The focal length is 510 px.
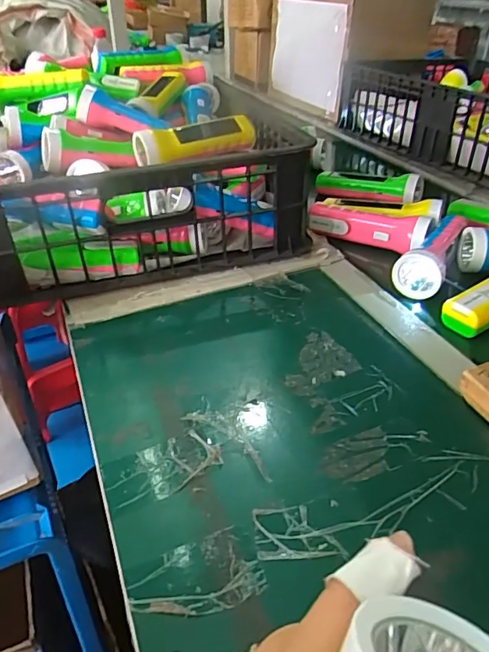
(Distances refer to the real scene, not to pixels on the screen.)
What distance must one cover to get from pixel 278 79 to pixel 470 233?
1.10 meters

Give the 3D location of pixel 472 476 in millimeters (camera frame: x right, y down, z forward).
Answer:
(163, 108, 366)

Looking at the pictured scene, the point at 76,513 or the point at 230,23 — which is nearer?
the point at 76,513

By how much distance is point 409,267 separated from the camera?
56.4cm

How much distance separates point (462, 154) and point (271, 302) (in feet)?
1.69

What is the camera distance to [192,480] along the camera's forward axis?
37.3 centimetres

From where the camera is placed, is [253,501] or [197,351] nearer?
[253,501]

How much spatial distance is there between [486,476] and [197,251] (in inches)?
15.51

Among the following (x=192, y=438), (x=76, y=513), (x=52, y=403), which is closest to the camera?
(x=192, y=438)

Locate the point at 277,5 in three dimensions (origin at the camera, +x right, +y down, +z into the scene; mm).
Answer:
(79, -776, 1239)

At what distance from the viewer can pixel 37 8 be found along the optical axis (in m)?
1.59

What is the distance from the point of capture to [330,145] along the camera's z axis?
44.37 inches

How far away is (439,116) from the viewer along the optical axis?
0.87m

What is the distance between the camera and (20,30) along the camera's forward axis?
163.5cm

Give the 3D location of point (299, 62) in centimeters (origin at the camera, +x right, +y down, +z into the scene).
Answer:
(15.0, -71.5, 138.5)

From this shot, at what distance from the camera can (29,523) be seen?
56.6 cm

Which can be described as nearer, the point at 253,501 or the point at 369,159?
the point at 253,501

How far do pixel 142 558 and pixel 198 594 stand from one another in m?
0.04

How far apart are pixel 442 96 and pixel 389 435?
684mm

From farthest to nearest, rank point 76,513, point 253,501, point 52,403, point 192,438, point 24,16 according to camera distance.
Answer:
point 24,16 > point 52,403 > point 76,513 > point 192,438 > point 253,501

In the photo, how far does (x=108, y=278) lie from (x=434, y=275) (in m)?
0.37

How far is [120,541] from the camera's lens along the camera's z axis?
338 millimetres

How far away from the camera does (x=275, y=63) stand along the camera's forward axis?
1.43 metres
